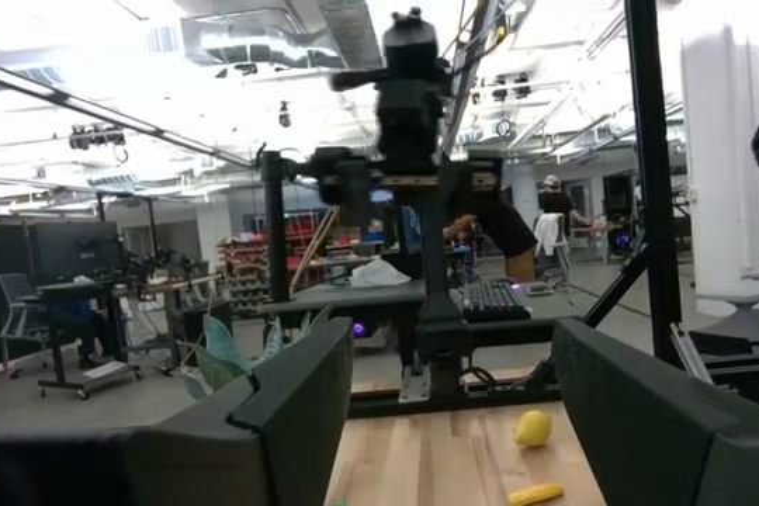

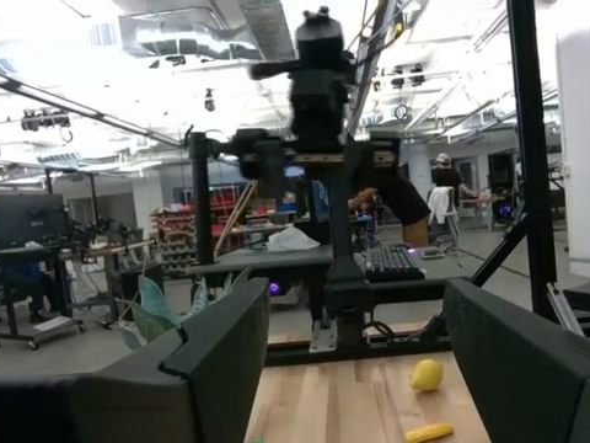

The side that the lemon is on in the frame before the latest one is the right.
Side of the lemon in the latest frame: right.
